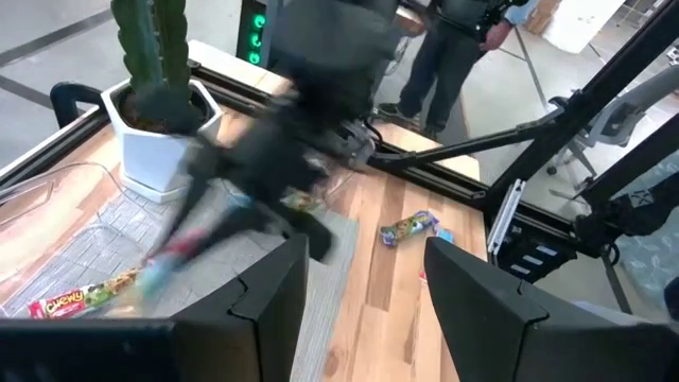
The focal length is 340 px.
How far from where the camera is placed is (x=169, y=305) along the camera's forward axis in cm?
42.8

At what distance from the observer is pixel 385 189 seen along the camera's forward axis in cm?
70.6

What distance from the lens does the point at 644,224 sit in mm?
675

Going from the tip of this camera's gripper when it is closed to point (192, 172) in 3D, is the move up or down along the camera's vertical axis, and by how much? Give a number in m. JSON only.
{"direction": "up", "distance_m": 0.035}

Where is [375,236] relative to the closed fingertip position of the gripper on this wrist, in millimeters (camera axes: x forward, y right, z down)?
(504, 49, 57)

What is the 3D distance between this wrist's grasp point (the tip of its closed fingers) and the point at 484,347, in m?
0.044

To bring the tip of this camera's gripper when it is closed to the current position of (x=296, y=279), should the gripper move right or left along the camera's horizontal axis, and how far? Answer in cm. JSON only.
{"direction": "left", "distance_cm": 2.1}

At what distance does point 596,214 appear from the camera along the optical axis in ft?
2.458

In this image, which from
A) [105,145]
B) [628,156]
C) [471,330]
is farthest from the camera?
[628,156]

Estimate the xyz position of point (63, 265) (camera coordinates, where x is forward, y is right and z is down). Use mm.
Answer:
(418, -343, 89)

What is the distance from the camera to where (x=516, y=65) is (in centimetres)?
419.3

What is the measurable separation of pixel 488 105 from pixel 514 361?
347.8 centimetres

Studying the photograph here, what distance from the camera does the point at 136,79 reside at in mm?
405

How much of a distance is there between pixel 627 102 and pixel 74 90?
11.151ft

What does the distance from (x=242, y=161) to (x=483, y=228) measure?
1.985 ft

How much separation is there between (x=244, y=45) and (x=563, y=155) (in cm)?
284.9

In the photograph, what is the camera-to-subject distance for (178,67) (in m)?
0.399

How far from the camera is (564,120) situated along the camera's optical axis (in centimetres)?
58.2

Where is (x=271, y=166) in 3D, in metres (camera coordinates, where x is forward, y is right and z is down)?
(0.264, -0.054, -0.021)

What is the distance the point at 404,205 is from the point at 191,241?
0.494m

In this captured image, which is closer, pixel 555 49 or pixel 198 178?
pixel 198 178

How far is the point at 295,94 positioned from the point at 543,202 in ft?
9.182

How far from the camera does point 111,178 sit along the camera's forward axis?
0.516m

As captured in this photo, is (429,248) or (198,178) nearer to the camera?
(429,248)

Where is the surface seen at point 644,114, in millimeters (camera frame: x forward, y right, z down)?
(2675, 2383, -627)

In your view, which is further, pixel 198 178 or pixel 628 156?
pixel 628 156

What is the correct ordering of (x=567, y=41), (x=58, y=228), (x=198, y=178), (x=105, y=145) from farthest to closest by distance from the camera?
(x=567, y=41) → (x=105, y=145) → (x=58, y=228) → (x=198, y=178)
